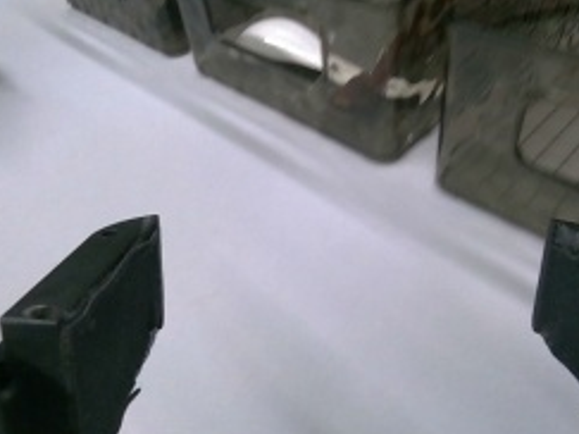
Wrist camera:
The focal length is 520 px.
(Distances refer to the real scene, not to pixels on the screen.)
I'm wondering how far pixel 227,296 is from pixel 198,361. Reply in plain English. The distance is about 2.7 cm.
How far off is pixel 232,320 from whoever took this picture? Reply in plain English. The depth is 18.8 cm.
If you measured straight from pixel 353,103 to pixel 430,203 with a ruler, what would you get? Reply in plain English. My estimate is 5.4 cm.
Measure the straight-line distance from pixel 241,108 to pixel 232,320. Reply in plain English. The distance is about 13.5 cm.
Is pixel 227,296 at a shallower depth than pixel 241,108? Yes.
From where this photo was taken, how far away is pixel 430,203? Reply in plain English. Approximately 21.4 cm.
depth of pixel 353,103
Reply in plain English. Somewhere near 22.4 cm.
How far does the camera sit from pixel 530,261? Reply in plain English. Approximately 18.9 cm.
